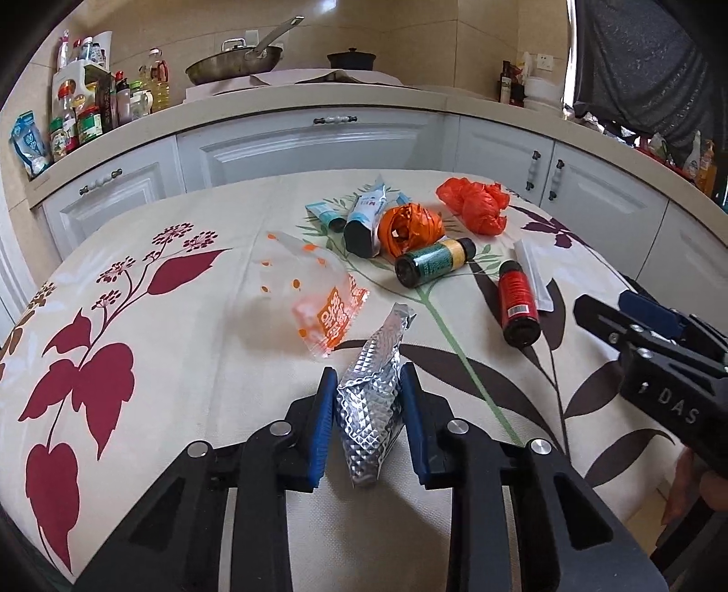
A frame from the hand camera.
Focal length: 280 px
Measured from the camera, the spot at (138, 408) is eleven centimetres away.
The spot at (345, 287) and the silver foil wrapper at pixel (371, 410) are seven centimetres apart.
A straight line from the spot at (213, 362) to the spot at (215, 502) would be ten centimetres long.
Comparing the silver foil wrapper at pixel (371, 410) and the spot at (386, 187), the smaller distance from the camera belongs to the silver foil wrapper at pixel (371, 410).
